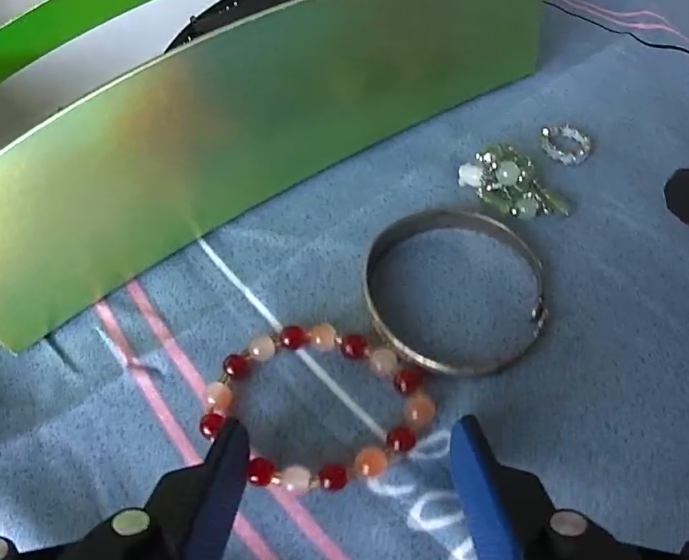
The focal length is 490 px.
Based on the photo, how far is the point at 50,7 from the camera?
234mm

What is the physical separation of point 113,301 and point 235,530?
3.83 inches

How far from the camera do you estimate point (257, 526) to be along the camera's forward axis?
11.6 cm

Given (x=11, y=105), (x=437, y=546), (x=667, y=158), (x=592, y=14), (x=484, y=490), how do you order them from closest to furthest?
(x=484, y=490) → (x=437, y=546) → (x=667, y=158) → (x=11, y=105) → (x=592, y=14)

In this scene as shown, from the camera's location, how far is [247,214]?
0.19 metres

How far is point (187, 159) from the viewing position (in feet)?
0.50

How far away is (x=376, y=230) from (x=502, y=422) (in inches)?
3.16

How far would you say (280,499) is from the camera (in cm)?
12.0

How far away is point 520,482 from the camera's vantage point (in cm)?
8.5

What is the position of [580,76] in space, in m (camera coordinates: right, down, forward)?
(0.125, -0.110, 0.225)

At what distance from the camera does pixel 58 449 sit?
132mm

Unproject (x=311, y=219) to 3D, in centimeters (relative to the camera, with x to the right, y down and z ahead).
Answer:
(-1.2, -2.2, 18.0)

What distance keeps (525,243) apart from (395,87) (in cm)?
7.9

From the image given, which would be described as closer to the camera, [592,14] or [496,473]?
[496,473]

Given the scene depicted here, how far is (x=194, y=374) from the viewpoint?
5.76 inches

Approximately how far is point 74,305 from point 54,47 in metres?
0.20

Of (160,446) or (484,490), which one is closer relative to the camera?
(484,490)

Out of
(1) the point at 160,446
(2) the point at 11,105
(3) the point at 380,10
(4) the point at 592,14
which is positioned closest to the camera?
(1) the point at 160,446

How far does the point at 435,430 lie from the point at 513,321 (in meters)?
0.04

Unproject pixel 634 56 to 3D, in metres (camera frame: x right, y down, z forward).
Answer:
(0.175, -0.138, 0.239)

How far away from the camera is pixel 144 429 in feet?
0.45

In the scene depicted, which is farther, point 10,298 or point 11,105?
point 11,105
